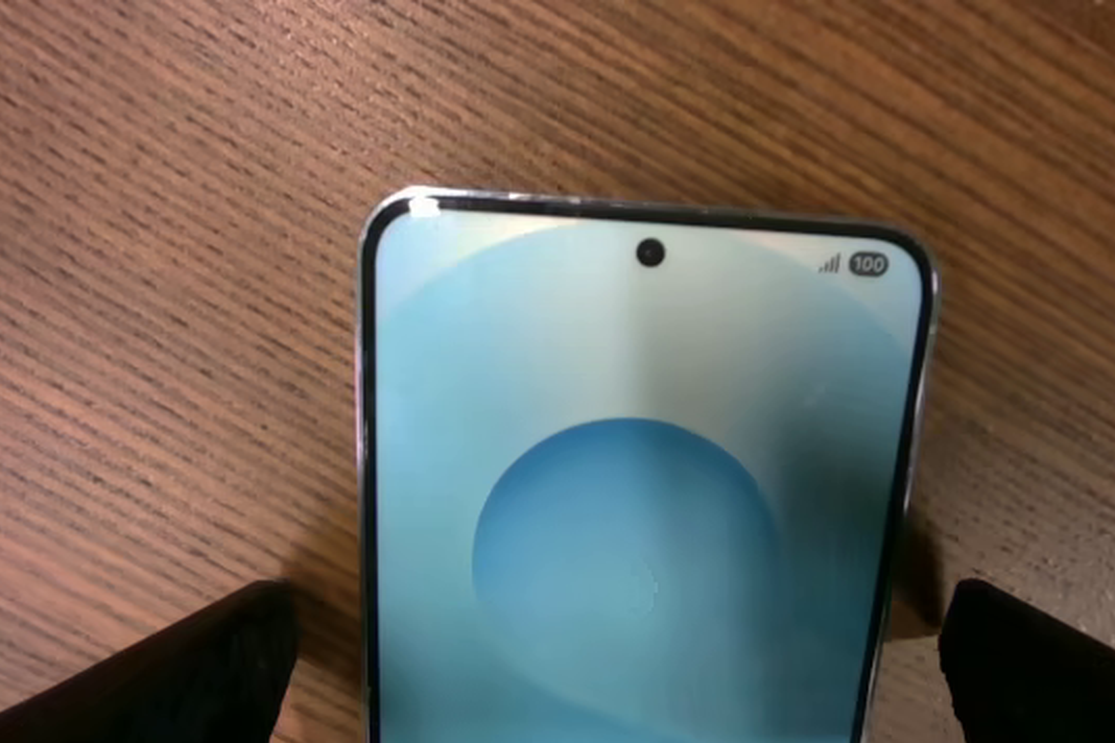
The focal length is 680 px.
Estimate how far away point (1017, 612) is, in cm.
8.1
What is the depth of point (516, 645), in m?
0.097
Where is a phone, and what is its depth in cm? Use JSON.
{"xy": [639, 364], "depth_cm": 8.9}
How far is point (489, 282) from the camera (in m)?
0.086
